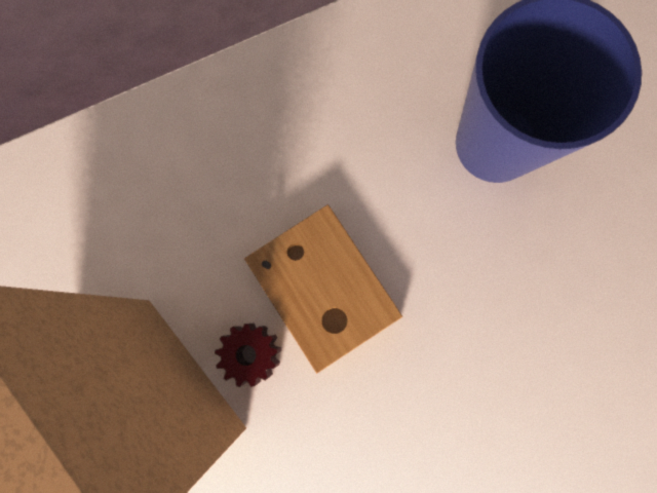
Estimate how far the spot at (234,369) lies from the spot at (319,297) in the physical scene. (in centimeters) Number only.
6.6
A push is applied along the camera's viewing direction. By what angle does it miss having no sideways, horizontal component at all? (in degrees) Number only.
8
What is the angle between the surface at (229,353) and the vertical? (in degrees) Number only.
90
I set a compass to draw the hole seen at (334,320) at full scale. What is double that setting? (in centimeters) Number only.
1.6
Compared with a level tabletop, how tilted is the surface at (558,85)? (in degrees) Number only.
84
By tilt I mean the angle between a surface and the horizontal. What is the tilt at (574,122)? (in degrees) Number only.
84
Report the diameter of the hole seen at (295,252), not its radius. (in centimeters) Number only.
1.1
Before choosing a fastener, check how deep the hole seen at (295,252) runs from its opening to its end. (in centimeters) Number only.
0.9
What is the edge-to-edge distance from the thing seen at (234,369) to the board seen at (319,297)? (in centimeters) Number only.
1.0
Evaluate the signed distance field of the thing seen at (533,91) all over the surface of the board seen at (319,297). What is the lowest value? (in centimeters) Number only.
8.7
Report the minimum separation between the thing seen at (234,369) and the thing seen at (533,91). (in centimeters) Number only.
16.0
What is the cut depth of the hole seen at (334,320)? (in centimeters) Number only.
1.0
